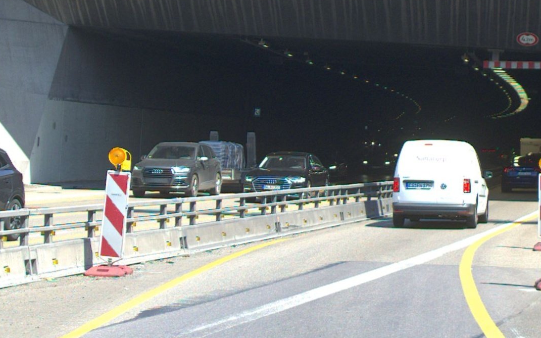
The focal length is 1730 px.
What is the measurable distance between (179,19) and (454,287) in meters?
43.6

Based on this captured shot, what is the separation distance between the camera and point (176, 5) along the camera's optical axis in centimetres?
6170

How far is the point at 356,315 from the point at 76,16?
157ft

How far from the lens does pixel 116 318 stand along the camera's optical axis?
15.4 m

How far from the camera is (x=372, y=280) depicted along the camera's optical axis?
66.1 ft

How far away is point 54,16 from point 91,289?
4473 centimetres

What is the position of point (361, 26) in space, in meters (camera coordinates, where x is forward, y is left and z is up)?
(61.05, -3.22, 5.00)

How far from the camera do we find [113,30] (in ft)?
219

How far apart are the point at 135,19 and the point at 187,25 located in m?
1.90

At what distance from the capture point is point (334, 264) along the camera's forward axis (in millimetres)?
23129

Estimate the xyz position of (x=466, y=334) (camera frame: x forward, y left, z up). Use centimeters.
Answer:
(1470, -166, -139)

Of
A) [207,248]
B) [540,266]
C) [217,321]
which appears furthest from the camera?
[207,248]

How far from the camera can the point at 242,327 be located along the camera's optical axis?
582 inches

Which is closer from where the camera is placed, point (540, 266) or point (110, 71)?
point (540, 266)

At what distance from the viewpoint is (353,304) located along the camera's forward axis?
56.6 ft

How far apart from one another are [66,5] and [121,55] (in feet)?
18.3

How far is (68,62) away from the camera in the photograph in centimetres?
6201

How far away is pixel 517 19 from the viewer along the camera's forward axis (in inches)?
2347

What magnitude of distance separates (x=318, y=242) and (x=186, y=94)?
50633 millimetres

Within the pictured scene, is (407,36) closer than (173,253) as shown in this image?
No

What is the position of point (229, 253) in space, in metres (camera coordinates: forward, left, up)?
(24.84, 0.59, -1.21)

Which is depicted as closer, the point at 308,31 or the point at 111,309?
the point at 111,309

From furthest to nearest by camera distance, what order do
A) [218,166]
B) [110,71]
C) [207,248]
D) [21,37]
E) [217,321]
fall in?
[110,71]
[21,37]
[218,166]
[207,248]
[217,321]
